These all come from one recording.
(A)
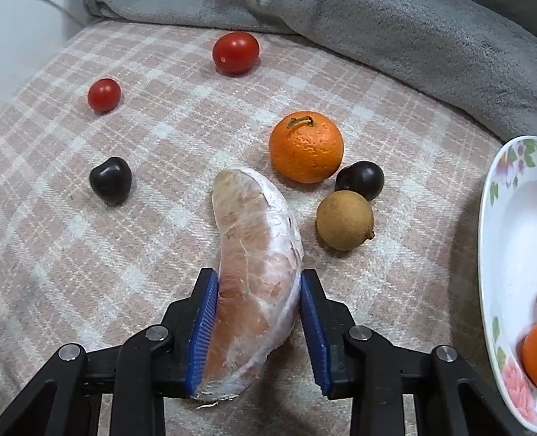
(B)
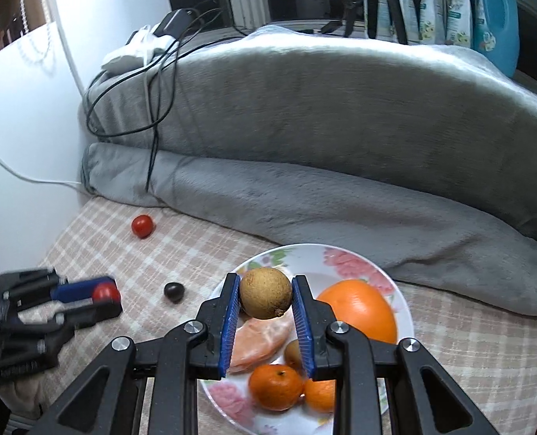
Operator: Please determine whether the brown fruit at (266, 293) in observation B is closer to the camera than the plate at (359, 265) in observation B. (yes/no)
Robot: yes
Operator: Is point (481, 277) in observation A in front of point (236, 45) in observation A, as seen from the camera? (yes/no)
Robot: yes
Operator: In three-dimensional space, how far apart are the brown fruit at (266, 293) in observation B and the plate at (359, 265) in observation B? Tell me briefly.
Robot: Around 134 millimeters.
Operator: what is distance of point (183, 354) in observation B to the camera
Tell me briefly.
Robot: Roughly 60 millimeters.
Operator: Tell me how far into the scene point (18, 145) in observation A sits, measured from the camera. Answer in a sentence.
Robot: It's 172 millimeters away.
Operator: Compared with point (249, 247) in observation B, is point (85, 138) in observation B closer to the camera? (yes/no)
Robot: no
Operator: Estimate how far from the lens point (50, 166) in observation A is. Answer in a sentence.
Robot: It's 161 millimeters away.
